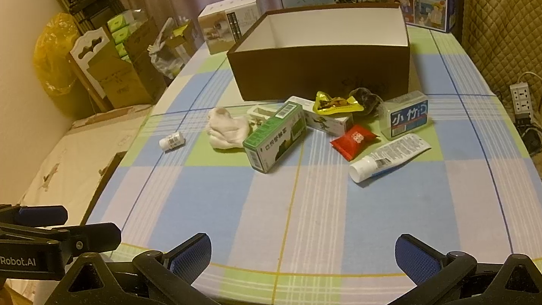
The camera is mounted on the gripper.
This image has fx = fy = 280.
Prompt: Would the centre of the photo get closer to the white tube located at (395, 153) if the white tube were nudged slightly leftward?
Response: yes

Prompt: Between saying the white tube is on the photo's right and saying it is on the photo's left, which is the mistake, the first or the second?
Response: the second

